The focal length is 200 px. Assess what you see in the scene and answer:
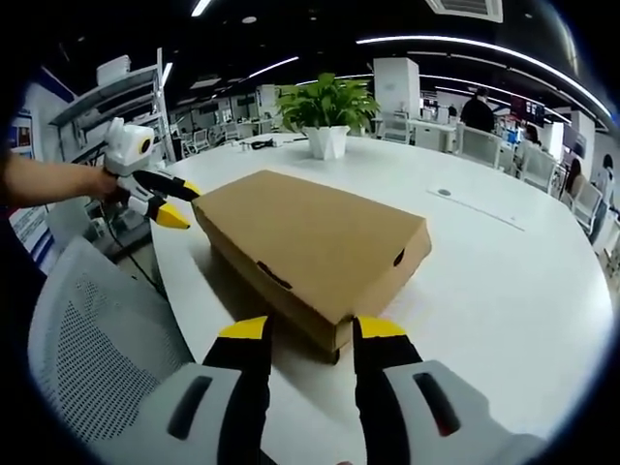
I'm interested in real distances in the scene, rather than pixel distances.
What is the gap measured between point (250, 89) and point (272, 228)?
24.756 feet

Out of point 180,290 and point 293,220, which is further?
point 180,290

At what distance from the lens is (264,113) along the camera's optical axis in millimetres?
5655

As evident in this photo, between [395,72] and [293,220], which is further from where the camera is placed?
[395,72]

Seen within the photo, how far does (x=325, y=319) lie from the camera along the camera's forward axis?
10.9cm

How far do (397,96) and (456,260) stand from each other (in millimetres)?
5787

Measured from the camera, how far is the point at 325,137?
26.66 inches

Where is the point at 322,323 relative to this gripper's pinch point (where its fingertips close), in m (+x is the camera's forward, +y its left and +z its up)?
(-0.014, 0.004, -0.001)

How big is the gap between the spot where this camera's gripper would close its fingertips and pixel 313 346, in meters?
0.084

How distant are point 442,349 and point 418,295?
7.8 cm

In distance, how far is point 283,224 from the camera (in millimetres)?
196

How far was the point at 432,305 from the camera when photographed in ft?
0.662

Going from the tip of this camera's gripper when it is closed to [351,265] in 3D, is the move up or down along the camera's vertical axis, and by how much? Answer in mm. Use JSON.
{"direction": "up", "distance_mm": 30}

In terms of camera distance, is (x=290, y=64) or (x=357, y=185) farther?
(x=290, y=64)

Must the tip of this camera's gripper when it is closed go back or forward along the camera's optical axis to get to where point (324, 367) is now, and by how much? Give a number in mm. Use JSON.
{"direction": "forward", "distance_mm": 35}

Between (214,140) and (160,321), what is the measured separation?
6577 millimetres

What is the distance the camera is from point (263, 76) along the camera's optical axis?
17.569 feet

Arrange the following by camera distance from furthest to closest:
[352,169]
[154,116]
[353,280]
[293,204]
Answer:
[154,116] → [352,169] → [293,204] → [353,280]

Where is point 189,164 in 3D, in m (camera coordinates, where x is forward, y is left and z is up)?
(1.082, 0.767, 0.412)

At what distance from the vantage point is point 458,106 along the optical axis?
13.528ft

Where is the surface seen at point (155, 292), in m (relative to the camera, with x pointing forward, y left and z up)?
(0.237, 0.239, -0.097)

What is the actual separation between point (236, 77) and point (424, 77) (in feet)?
19.673

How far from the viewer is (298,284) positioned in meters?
0.132

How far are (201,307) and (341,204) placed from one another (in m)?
0.218

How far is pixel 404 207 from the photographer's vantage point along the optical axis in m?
0.395

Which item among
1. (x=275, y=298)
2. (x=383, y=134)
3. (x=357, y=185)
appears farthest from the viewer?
(x=383, y=134)

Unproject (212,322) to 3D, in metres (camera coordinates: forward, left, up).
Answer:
(0.210, 0.119, -0.113)
